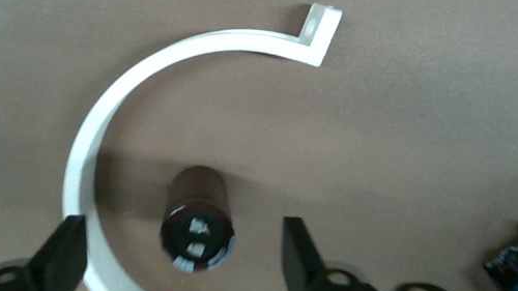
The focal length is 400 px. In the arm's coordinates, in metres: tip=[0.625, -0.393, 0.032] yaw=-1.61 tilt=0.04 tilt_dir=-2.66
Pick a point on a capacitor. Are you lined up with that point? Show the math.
Capacitor: at (198, 222)
Spot straight below the gripper: (184, 245)
Gap right in the image: about 0.006 m
Gap up in the image: about 0.014 m
Image right, in the arm's axes = (cos(yaw), sin(yaw)) = (cos(-1.61), sin(-1.61)) = (-0.039, -0.999)
Image up, in the arm's axes = (-sin(yaw), cos(yaw)) = (0.999, -0.039)
Move = gap right * image right + gap up * image up = 0.006 * (-0.039, -0.999) + 0.014 * (0.999, -0.039) = (0.014, -0.007) m
Goal = tip + move = (0.625, -0.393) + (0.014, -0.007) = (0.639, -0.400) m
Length of the move = sqrt(0.014^2 + (-0.007)^2) = 0.016 m
Lined up (within 0.02 m)? 0.016 < 0.02, so yes
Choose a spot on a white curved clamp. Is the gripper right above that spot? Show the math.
White curved clamp: at (146, 74)
Spot straight below the gripper: (184, 245)
Gap right in the image: about -0.014 m
Gap up in the image: about 0.071 m
Image right, in the arm's axes = (cos(yaw), sin(yaw)) = (cos(-1.61), sin(-1.61)) = (-0.039, -0.999)
Image up, in the arm's axes = (-sin(yaw), cos(yaw)) = (0.999, -0.039)
Move = gap right * image right + gap up * image up = -0.014 * (-0.039, -0.999) + 0.071 * (0.999, -0.039) = (0.071, 0.011) m
Goal = tip + move = (0.625, -0.393) + (0.071, 0.011) = (0.696, -0.382) m
Length of the move = sqrt(0.071^2 + 0.011^2) = 0.072 m
Lined up (within 0.02 m)? 0.072 >= 0.02, so no
